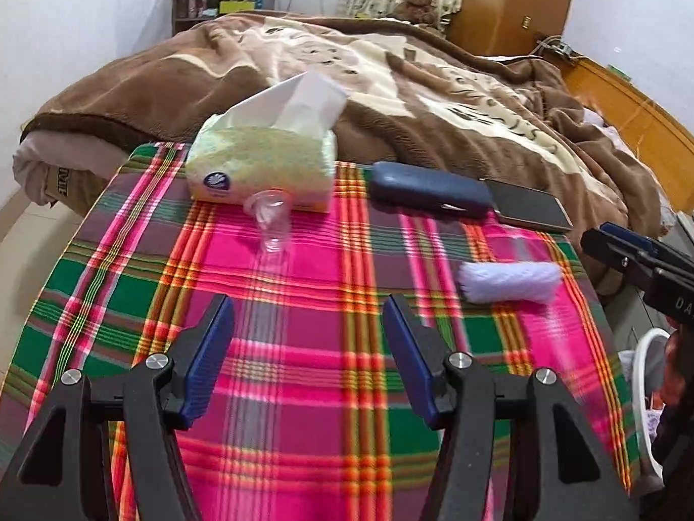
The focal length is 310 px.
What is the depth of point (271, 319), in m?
0.21
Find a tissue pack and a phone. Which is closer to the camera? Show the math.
Tissue pack: at (274, 138), depth ≈ 26.8 cm
Phone: at (518, 205), depth ≈ 33.7 cm
Depths: 26.8 < 33.7
Answer: tissue pack
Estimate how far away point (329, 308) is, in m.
0.22
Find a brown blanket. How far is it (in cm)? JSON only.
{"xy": [473, 102], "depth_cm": 76.8}
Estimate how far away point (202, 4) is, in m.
1.77
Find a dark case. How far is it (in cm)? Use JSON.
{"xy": [400, 184], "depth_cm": 30.5}
